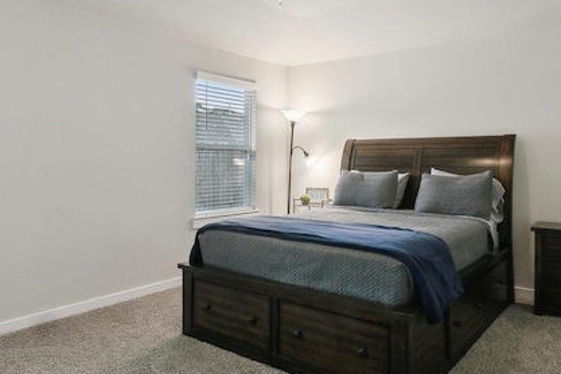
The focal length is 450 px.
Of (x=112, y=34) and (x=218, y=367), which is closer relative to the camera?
(x=218, y=367)

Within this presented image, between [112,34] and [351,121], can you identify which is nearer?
[112,34]

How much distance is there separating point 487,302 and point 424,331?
1227mm

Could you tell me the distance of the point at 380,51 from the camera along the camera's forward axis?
15.8ft

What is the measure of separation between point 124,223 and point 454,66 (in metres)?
3.47

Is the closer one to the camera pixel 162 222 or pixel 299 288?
pixel 299 288

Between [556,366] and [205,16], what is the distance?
12.5 feet

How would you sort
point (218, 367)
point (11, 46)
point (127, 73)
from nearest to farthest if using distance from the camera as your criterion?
point (218, 367), point (11, 46), point (127, 73)

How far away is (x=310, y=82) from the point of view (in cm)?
550

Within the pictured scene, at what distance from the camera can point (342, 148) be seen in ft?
17.2

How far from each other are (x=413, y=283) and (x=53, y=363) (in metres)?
2.22

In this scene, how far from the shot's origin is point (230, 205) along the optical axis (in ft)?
16.9

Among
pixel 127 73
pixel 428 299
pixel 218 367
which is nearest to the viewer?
pixel 428 299

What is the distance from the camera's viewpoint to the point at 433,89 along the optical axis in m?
4.49

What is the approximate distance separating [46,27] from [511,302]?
4.45 metres

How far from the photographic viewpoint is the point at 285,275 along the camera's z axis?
279cm

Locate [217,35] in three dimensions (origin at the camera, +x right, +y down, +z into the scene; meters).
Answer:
(-0.64, -1.54, 4.50)

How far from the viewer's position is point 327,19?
14.4ft

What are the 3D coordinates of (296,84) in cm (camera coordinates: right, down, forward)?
(21, -131, 564)

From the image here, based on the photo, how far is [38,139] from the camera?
3522 millimetres

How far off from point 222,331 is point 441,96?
10.0ft

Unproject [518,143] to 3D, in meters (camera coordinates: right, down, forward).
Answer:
(2.17, -0.40, 4.00)

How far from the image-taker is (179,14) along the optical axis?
4.00 meters
